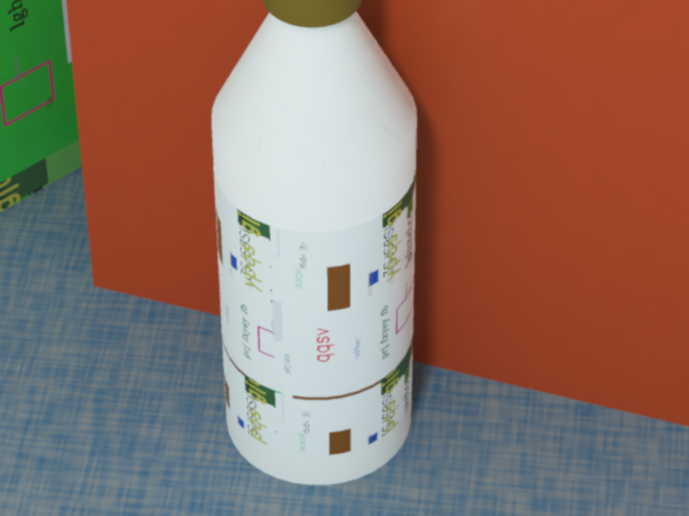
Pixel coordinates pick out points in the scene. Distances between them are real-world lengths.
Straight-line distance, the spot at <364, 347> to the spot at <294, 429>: 4.3 cm.
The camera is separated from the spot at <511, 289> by 93.3 cm.
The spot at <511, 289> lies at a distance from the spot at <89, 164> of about 15.4 cm.
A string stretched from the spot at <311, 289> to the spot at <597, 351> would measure 12.4 cm.
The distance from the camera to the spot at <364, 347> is 89.1 cm.
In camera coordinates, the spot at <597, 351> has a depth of 94.0 cm.
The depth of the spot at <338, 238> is 85.2 cm.
